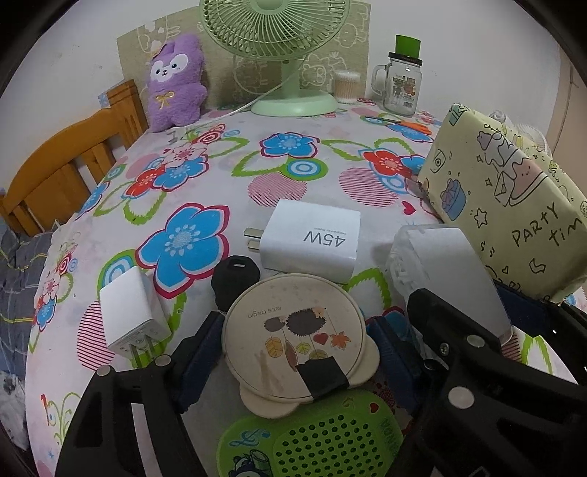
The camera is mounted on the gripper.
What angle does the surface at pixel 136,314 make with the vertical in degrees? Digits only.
88

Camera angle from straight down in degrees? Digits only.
42

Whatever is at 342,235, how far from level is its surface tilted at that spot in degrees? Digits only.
1

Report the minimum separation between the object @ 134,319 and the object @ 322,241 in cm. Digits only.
6.8

